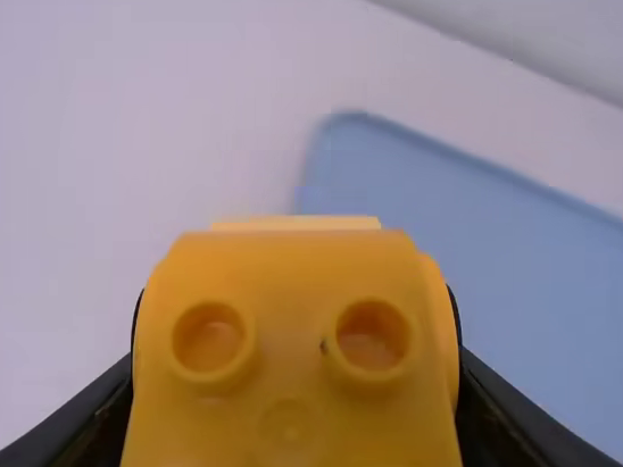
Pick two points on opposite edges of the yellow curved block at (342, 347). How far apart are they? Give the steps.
Actual size ≈ 5.2 cm
Edges: (134, 347), (456, 347)
Size in pixels = 456 − 134 = 322 px
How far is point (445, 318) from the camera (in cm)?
7.4
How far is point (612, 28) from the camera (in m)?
0.40
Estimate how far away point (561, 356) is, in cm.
27.6
